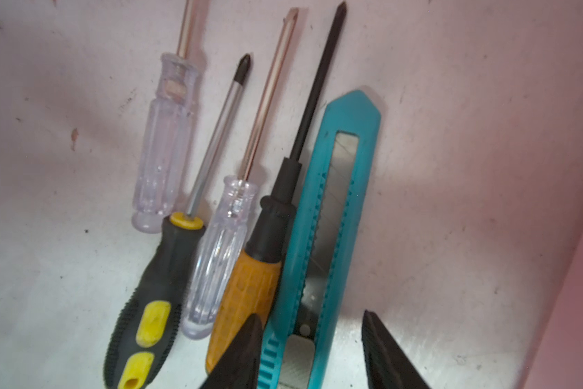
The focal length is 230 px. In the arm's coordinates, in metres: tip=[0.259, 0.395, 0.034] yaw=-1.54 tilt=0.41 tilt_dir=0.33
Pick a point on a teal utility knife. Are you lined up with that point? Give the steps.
Teal utility knife: at (299, 331)
Where the gripper would land: (309, 308)
Error right in the image ≈ -0.004 m
Error up in the image ≈ -0.010 m
Image right, in the arm's axes = (cos(yaw), sin(yaw)) = (cos(-1.54), sin(-1.54)) = (0.031, -1.000)
Image up, in the arm's axes = (-sin(yaw), cos(yaw)) = (1.000, 0.031)
Move = error right × image right + error up × image up = -0.004 × (0.031, -1.000) + (-0.010) × (1.000, 0.031) = (-0.010, 0.004) m
Target = tip + move = (0.259, 0.395) + (-0.010, 0.004) = (0.249, 0.399) m
Length of the move = √((-0.010)² + 0.004²) = 0.011 m
Lined up (within 0.02 m)? 0.011 < 0.02, so yes
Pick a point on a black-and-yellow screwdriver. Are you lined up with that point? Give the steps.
Black-and-yellow screwdriver: at (147, 323)
Where the gripper would land: (309, 308)
Error right in the image ≈ -0.070 m
Error up in the image ≈ -0.003 m
Image right, in the arm's axes = (cos(yaw), sin(yaw)) = (cos(-1.54), sin(-1.54)) = (0.031, -1.000)
Image up, in the arm's axes = (-sin(yaw), cos(yaw)) = (1.000, 0.031)
Move = error right × image right + error up × image up = -0.070 × (0.031, -1.000) + (-0.003) × (1.000, 0.031) = (-0.005, 0.070) m
Target = tip + move = (0.259, 0.395) + (-0.005, 0.070) = (0.254, 0.465) m
Length of the move = √((-0.005)² + 0.070²) = 0.070 m
Lined up (within 0.02 m)? 0.070 ≥ 0.02, so no
